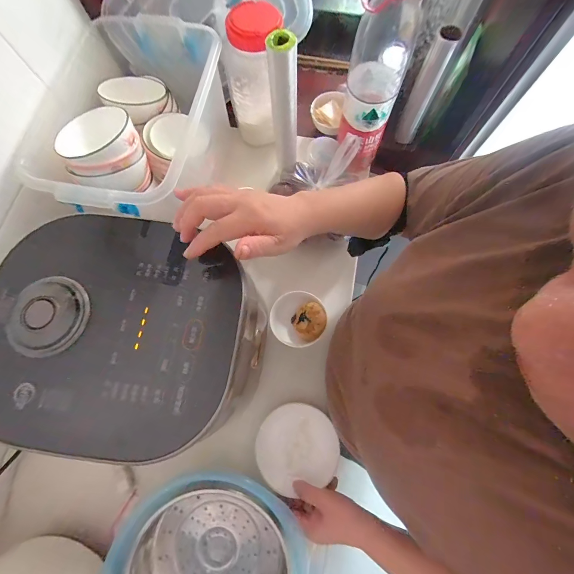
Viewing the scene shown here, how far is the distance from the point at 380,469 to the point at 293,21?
2.600 feet

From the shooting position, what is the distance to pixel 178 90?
56.9 cm

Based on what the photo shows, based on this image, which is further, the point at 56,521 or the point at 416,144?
the point at 416,144

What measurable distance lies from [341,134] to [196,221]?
42.5cm

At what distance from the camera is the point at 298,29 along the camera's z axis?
0.600m

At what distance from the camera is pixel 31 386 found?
0.913 feet

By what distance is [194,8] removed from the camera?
57.7 centimetres

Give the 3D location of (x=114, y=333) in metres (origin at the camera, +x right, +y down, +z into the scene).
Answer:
(-0.179, 0.048, 0.290)

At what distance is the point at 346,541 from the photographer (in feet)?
1.230

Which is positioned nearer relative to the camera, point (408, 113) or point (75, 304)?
point (75, 304)

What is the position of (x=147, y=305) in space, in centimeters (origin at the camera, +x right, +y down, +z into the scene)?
(-15.0, 2.0, 30.0)

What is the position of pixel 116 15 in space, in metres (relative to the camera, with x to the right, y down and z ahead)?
(-0.302, -0.480, 0.494)

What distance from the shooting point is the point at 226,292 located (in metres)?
0.302

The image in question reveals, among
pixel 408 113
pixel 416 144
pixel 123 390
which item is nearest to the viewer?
pixel 123 390

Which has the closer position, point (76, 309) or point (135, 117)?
point (76, 309)

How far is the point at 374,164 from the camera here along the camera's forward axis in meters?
0.682

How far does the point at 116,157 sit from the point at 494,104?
719 mm

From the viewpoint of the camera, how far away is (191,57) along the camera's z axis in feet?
1.699

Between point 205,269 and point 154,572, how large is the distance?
447mm

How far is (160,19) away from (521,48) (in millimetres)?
613

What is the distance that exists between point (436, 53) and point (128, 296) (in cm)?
58.6

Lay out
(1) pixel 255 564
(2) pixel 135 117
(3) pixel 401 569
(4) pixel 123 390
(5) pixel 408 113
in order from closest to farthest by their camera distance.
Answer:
(4) pixel 123 390, (3) pixel 401 569, (1) pixel 255 564, (2) pixel 135 117, (5) pixel 408 113

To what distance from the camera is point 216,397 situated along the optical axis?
0.911 feet
